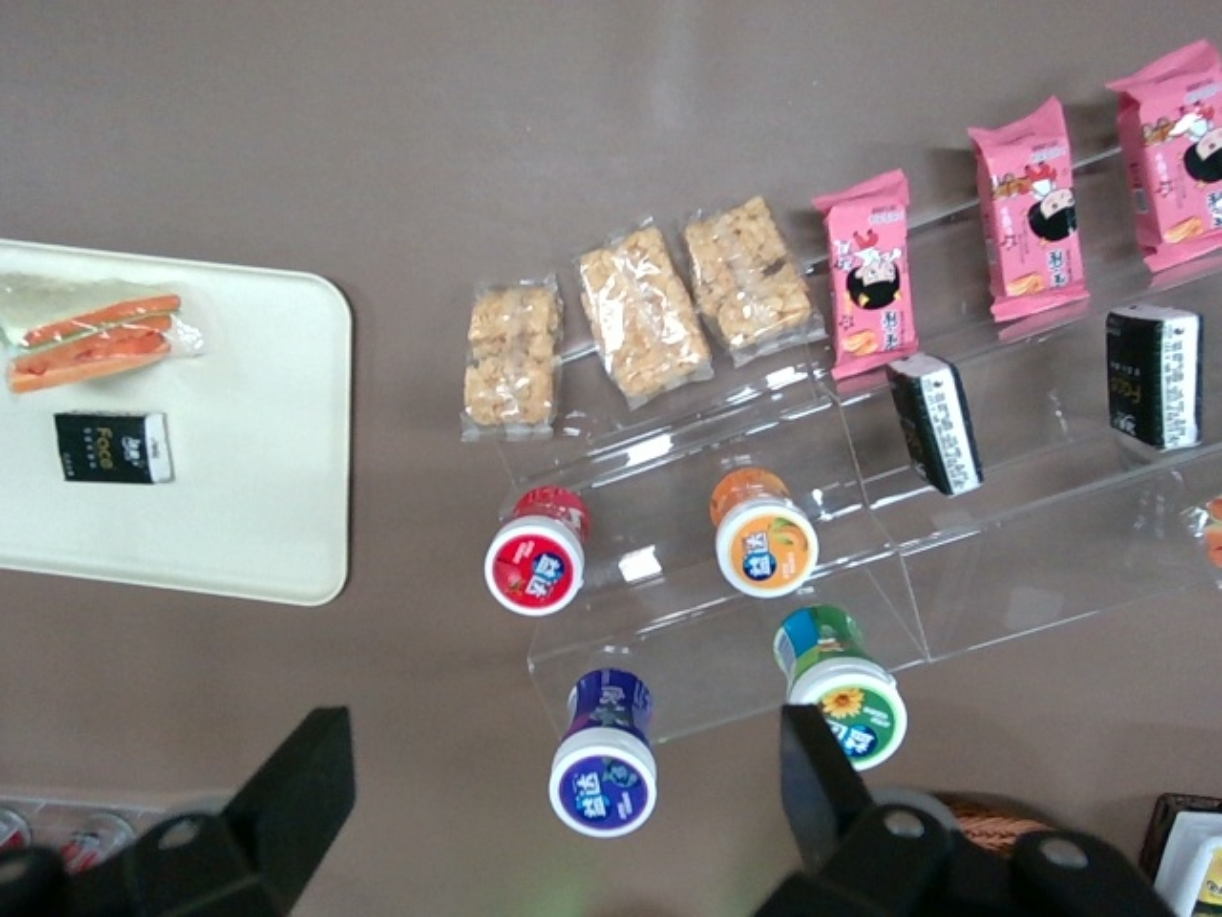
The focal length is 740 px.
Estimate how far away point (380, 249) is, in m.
0.536
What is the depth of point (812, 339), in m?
0.492
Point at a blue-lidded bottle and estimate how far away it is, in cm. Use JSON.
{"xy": [606, 753], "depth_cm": 36.6}
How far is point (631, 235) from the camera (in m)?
0.509
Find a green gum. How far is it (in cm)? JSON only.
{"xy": [844, 688], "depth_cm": 35.4}
